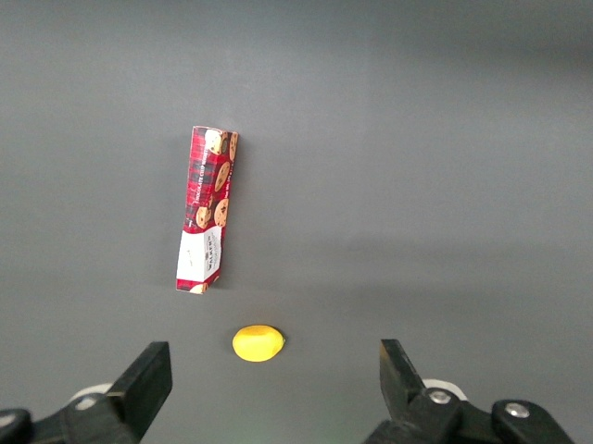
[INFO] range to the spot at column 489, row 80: 526 mm
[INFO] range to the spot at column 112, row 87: 520 mm
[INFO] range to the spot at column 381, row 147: 545 mm
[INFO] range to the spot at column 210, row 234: 518 mm
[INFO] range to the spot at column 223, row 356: 614 mm
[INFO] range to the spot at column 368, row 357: 632 mm
